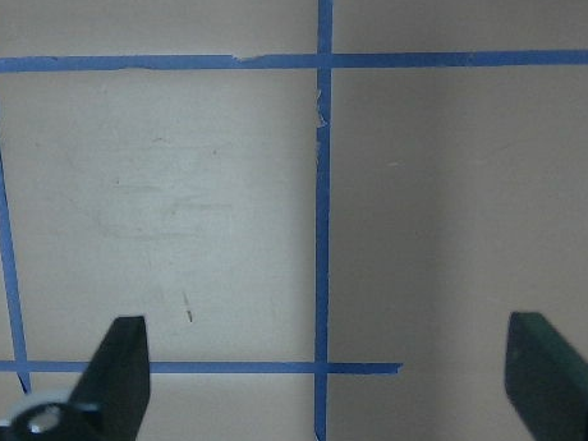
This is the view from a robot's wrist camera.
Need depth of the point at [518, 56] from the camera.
Looking through the camera, the point at [518, 56] is about 40.7 cm away.

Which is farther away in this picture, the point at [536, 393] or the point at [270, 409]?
Of the pair the point at [536, 393] and the point at [270, 409], the one farther out is the point at [270, 409].

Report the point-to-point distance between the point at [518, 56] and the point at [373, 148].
Measured point to point, the point at [518, 56] and the point at [373, 148] are 11.6 cm apart.

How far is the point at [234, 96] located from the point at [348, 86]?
The point at [234, 96] and the point at [348, 86] are 8.0 cm apart.

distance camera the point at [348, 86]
In this image, the depth of the point at [348, 86] is roughly 41.3 cm.

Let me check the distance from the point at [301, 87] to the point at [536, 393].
The real-world distance between the point at [301, 87] and the point at [536, 393] is approximately 31.5 cm.

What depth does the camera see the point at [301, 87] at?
The point at [301, 87] has a depth from the camera of 41.4 cm.

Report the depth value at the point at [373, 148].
The range from the camera to the point at [373, 148] is 42.6 cm.

